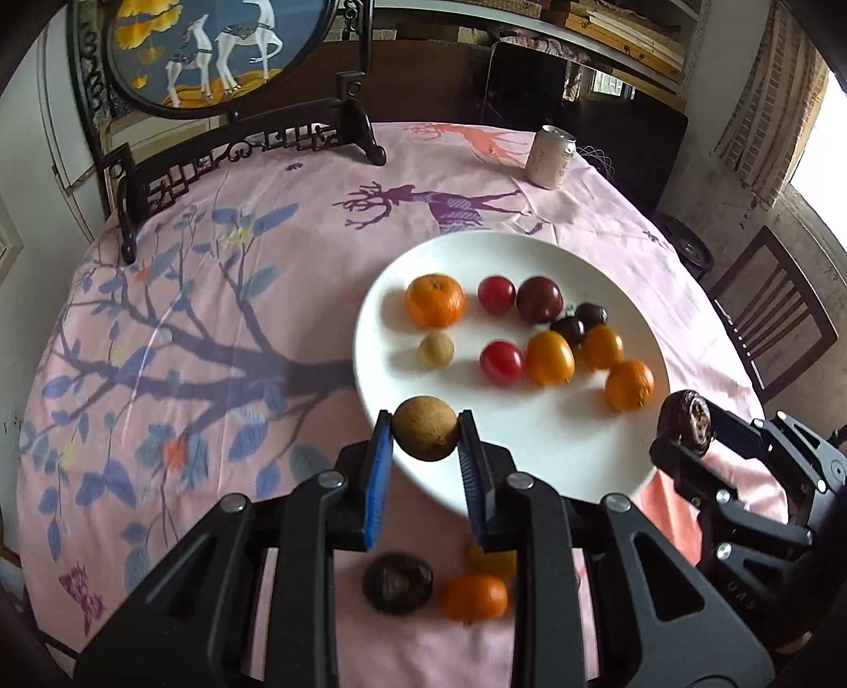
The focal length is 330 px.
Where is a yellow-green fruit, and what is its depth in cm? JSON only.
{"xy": [436, 347], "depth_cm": 22.0}
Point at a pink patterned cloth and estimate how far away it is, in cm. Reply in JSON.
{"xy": [195, 373], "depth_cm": 21.3}
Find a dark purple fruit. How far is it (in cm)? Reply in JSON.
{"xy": [539, 297], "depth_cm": 24.3}
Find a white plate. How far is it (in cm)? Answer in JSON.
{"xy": [562, 433], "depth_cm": 21.4}
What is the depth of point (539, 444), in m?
0.209
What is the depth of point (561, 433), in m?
0.215
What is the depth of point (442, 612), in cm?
14.3
